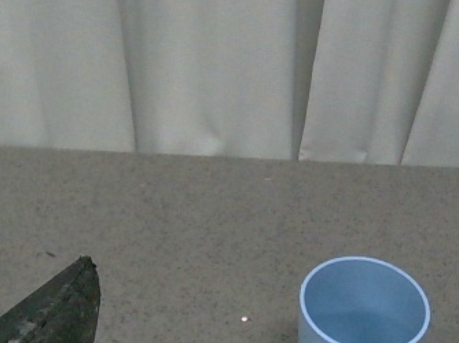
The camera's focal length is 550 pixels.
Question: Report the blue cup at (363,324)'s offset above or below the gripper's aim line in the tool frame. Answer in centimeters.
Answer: down 21.8

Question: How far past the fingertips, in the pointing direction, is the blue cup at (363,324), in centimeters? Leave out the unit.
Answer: 20.7

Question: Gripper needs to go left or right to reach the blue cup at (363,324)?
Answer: right

